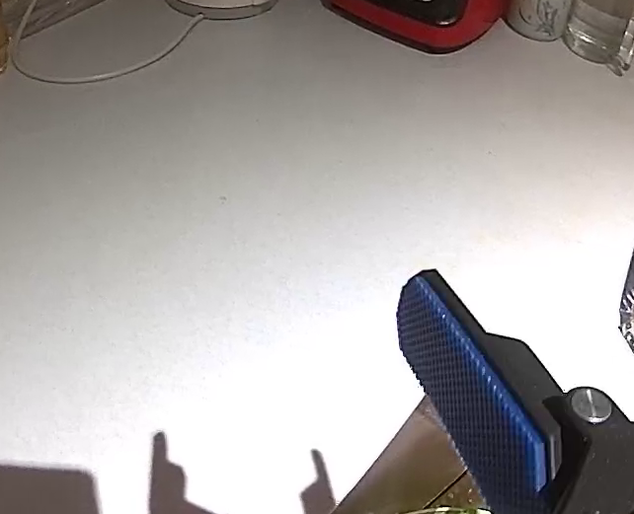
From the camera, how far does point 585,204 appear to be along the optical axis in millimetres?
531

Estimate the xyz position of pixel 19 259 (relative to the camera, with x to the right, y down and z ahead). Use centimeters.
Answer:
(-21.8, 0.8, 41.6)

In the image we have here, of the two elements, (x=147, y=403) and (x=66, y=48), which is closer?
(x=147, y=403)

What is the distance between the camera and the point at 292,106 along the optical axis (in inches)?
22.87

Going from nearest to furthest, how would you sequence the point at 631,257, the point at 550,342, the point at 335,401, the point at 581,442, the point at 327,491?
the point at 581,442 < the point at 327,491 < the point at 335,401 < the point at 550,342 < the point at 631,257

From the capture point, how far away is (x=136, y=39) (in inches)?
24.84

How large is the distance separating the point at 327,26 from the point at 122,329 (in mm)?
463

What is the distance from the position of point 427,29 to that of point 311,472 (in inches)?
19.50

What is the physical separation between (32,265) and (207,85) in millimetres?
272

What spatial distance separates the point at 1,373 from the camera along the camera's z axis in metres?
0.357

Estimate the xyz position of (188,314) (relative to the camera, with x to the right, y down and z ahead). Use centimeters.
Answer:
(-8.7, 4.0, 41.3)

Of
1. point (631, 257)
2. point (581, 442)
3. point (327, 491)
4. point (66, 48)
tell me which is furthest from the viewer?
point (66, 48)

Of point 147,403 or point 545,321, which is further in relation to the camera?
point 545,321

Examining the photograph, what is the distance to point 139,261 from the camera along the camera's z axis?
436mm

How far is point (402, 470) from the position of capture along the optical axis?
14.21 inches

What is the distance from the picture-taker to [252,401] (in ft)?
1.241

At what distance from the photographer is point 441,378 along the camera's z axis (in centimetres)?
10.2

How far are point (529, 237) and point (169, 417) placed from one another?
321 millimetres

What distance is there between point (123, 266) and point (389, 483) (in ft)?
0.793

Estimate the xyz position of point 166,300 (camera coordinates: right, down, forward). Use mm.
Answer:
(-103, 32, 418)

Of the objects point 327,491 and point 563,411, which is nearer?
point 563,411

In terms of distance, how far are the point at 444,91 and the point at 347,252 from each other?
256mm

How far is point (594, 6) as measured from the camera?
0.682 metres
